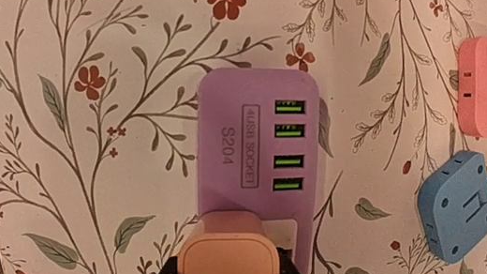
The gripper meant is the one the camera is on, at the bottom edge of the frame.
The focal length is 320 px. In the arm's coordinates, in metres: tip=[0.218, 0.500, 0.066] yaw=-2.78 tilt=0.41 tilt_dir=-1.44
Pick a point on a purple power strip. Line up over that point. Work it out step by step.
Purple power strip: pixel (253, 136)
Going straight down, the gripper lands at: (228, 270)
Offset right in the image ~ 0.014 m
Offset up in the image ~ 0.040 m
Image right, in the arm's axes = (cos(yaw), sin(yaw)) = (cos(-2.78), sin(-2.78)) = (-0.935, -0.354)
Image up, in the arm's axes = (-sin(yaw), cos(yaw)) = (0.354, -0.935)
Move = offset right * image right + offset up * image up = 0.014 * (-0.935, -0.354) + 0.040 * (0.354, -0.935) = (0.001, -0.042) m
Goal = tip + move = (0.218, 0.500) + (0.001, -0.042) = (0.219, 0.458) m
Distance to move = sqrt(0.001**2 + (-0.042)**2) = 0.042 m
Lined up already (within 0.02 m)? 0.042 >= 0.02, so no
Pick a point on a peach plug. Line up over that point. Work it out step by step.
Peach plug: pixel (231, 252)
Going straight down, the gripper lands at: (228, 270)
Offset right in the image ~ -0.001 m
Offset up in the image ~ 0.015 m
Image right, in the arm's axes = (cos(yaw), sin(yaw)) = (cos(-2.78), sin(-2.78)) = (-0.935, -0.354)
Image up, in the arm's axes = (-sin(yaw), cos(yaw)) = (0.354, -0.935)
Move = offset right * image right + offset up * image up = -0.001 * (-0.935, -0.354) + 0.015 * (0.354, -0.935) = (0.006, -0.014) m
Goal = tip + move = (0.218, 0.500) + (0.006, -0.014) = (0.224, 0.486) m
Distance to move = sqrt(0.006**2 + (-0.014)**2) = 0.015 m
Lined up already (within 0.02 m)? 0.015 < 0.02, so yes
